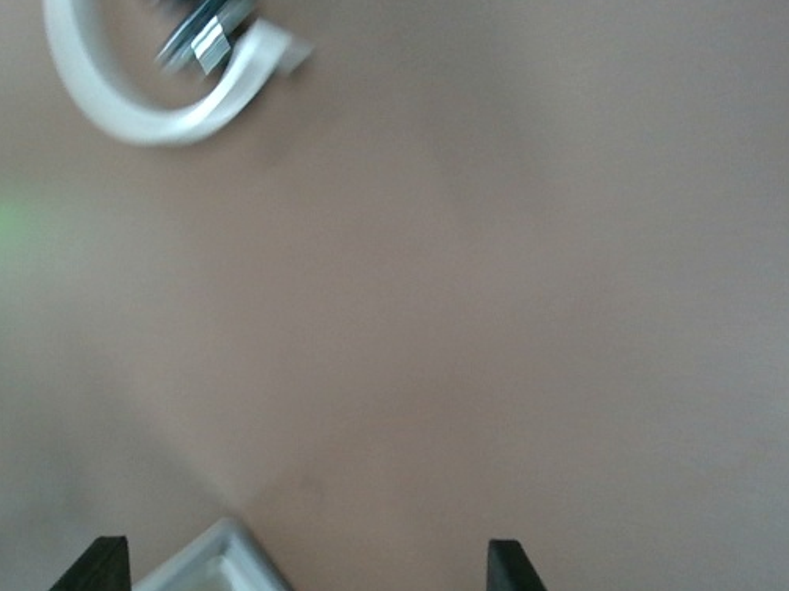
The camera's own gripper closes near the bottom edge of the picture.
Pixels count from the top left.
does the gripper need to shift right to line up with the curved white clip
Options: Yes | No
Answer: No
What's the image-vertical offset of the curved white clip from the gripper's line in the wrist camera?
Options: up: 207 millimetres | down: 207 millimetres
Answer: up: 207 millimetres
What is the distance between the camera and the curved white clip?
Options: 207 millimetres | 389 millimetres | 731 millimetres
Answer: 389 millimetres
